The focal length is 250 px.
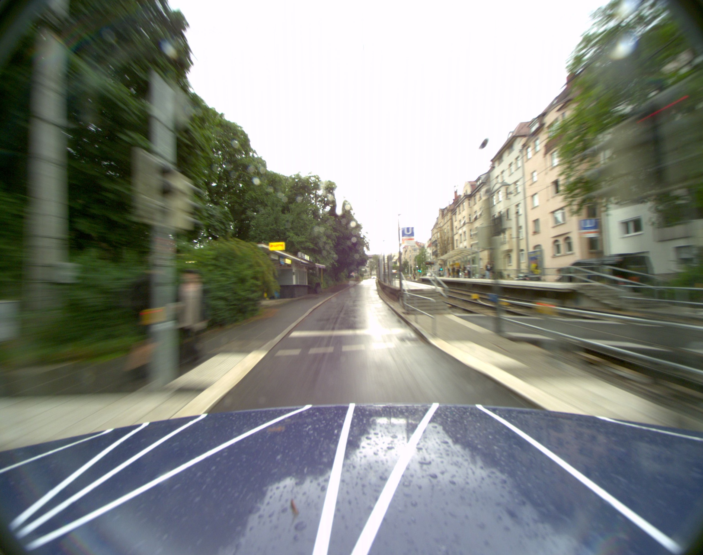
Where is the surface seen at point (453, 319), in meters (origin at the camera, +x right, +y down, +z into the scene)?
(4.41, 1.69, 10.80)

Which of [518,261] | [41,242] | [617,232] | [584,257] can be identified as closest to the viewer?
[41,242]

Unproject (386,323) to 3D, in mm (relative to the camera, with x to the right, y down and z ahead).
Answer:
(1278, 1629, 9298)

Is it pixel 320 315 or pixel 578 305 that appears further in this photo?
pixel 578 305

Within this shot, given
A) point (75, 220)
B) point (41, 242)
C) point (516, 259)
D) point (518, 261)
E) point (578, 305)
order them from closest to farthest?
point (41, 242)
point (75, 220)
point (578, 305)
point (518, 261)
point (516, 259)

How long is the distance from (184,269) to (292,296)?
1205 cm

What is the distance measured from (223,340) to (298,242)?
1639cm

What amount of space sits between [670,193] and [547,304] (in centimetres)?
1519

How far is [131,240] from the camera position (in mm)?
8626

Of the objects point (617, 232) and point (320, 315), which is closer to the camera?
point (320, 315)

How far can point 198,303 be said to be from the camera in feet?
14.4

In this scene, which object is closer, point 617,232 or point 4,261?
point 4,261

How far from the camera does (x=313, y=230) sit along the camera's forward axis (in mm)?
22212

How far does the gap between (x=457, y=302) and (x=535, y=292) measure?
4.31 m

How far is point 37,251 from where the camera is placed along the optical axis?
5963 mm

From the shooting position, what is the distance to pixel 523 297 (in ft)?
54.9

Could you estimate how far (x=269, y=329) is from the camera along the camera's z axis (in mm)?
7957

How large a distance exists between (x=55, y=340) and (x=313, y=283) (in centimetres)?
2002

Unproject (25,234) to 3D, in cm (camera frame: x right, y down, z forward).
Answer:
(-917, -129, 692)

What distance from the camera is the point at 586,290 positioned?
1200cm

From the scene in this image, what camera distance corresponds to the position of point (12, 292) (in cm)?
638

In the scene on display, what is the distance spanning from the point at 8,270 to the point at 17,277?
224 millimetres

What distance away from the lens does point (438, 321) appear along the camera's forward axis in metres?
9.38
